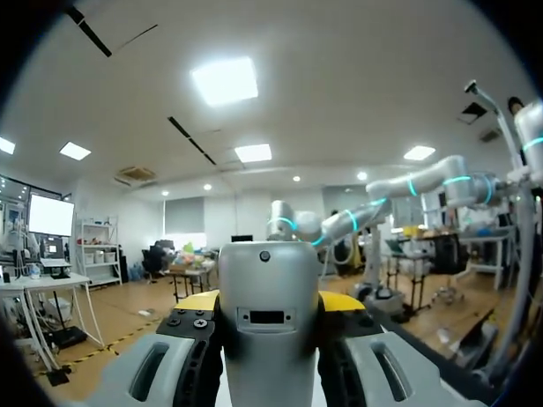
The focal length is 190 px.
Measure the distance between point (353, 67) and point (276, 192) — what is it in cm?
425.6

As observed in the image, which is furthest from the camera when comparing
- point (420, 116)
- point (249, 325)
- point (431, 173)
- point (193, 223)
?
point (193, 223)

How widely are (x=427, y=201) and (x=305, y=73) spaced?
505.8 cm

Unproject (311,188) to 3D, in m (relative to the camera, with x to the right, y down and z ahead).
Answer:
(1.195, -0.439, 5.491)

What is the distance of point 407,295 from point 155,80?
4.174 meters

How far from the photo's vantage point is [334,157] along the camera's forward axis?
146.92 inches

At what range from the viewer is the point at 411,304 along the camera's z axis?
1545 mm

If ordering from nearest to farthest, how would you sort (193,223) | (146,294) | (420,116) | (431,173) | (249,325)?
(249,325), (431,173), (420,116), (146,294), (193,223)

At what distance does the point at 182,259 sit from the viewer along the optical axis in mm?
2034

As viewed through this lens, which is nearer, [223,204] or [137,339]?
[137,339]

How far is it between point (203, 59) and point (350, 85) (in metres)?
1.584

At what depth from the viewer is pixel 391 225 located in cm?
498.3

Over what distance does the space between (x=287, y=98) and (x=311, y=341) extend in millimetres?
2342

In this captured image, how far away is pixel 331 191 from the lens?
17.536 ft

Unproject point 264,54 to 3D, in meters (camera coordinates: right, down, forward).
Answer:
(-0.064, -1.382, 1.313)

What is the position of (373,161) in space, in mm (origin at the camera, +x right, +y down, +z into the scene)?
(2396, -1016, 3880)

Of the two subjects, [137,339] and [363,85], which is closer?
[137,339]

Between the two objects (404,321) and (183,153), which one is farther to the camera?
(183,153)

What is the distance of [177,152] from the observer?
9.680ft

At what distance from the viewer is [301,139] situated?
118.83 inches

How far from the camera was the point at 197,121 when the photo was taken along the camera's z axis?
221.0 cm

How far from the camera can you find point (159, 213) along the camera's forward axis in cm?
534.6

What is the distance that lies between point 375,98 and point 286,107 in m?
1.173
